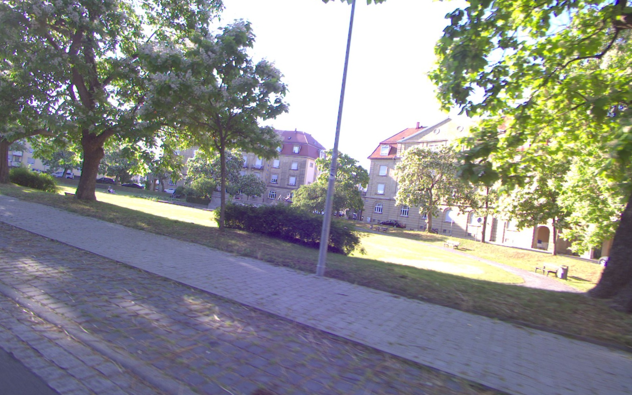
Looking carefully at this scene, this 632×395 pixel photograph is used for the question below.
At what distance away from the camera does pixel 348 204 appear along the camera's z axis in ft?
201

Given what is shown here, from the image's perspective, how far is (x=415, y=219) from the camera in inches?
2796

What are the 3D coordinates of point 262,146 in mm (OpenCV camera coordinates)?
(-1980, -1787, 12861)

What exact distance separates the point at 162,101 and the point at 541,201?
1134 inches

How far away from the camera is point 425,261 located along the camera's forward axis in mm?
20650

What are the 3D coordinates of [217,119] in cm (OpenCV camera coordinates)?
(-319, -242, 1131)

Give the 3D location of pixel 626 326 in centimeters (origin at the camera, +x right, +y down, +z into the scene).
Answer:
(476, 191, 538)

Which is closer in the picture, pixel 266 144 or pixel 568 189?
pixel 266 144

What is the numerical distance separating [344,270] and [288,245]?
118 inches

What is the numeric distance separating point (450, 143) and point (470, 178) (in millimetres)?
2757

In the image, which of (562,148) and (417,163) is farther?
(417,163)

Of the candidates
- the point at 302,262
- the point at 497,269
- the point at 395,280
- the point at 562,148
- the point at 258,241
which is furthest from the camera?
the point at 497,269

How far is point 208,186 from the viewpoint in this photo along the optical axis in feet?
213

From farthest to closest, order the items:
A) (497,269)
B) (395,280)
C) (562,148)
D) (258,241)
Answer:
(497,269), (562,148), (258,241), (395,280)

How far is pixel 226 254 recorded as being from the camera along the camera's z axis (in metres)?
8.22

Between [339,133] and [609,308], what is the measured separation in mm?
5669

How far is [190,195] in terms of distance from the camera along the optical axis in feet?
217

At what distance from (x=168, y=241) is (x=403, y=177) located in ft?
136

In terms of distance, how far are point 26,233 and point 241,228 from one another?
6.25 m

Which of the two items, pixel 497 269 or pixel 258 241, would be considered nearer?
pixel 258 241

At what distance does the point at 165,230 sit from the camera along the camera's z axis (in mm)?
10350

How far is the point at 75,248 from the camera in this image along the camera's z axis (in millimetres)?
7176

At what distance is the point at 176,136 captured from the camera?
19967mm
